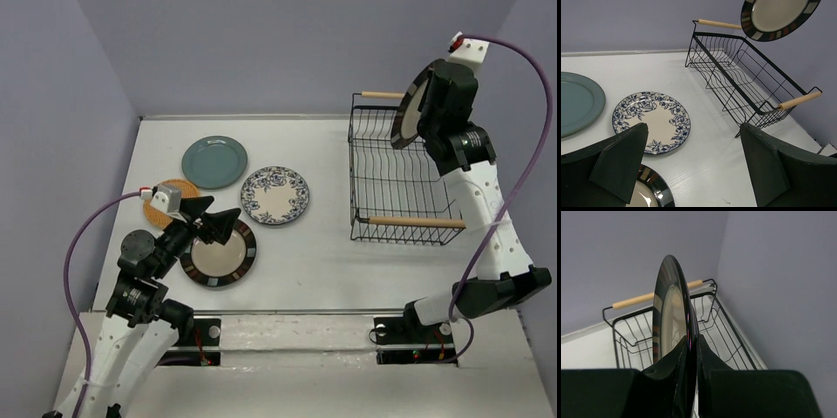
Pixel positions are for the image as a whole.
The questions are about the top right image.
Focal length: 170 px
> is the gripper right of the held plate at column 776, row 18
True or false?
false
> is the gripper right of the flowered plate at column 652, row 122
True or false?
true
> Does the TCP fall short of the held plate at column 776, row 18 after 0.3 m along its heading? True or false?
true
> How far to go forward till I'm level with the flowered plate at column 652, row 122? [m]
0.189 m
